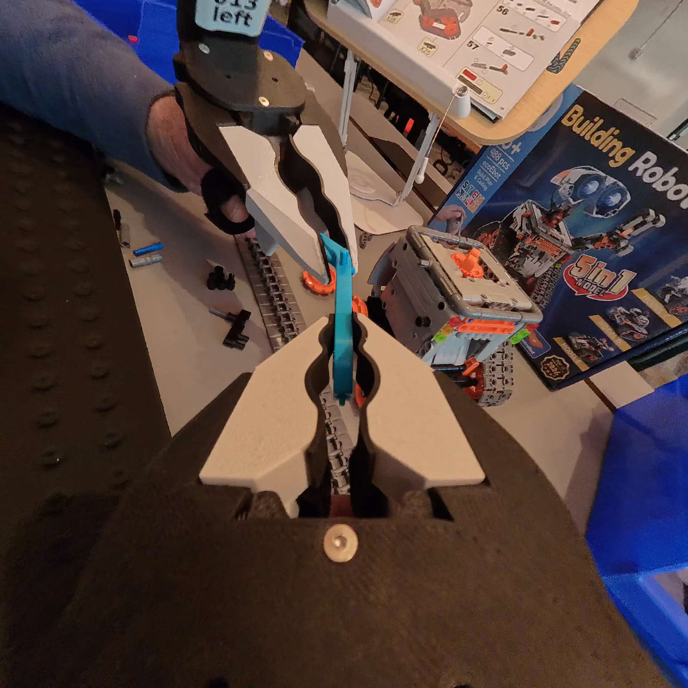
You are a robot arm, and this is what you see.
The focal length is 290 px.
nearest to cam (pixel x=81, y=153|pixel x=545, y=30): pixel x=81, y=153
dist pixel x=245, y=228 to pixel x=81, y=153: 8.2in
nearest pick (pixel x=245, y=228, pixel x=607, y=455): pixel x=245, y=228
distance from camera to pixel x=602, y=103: 11.9in
